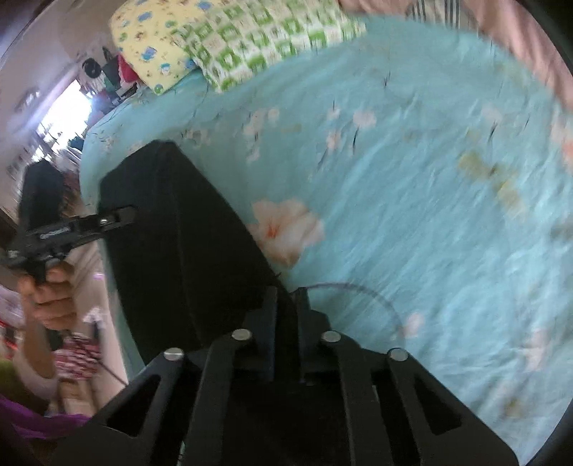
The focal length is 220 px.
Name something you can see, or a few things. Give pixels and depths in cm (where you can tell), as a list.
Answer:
- pants [186,236]: 16.2 cm
- yellow pillow [150,39]

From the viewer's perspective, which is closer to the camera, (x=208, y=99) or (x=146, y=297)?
(x=146, y=297)

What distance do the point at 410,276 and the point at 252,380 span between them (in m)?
0.11

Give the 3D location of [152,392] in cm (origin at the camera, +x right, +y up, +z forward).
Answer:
(-4.5, -5.3, 5.0)

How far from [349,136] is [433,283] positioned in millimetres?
145

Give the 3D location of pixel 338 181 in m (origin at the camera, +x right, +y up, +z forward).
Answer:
(0.042, 0.043, 0.168)

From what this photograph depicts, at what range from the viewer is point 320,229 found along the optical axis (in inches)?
6.15

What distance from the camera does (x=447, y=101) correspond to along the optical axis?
0.16 meters

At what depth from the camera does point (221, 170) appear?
0.22 meters

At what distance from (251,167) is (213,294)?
12.6 centimetres

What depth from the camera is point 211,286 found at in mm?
142

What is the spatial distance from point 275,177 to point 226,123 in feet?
0.46

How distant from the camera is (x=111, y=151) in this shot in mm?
340

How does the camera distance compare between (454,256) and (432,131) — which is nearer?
(454,256)

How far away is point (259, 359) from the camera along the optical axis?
0.230 ft

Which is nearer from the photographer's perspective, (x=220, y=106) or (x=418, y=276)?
(x=418, y=276)

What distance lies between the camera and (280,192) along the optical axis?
181 millimetres

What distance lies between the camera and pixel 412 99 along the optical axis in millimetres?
178
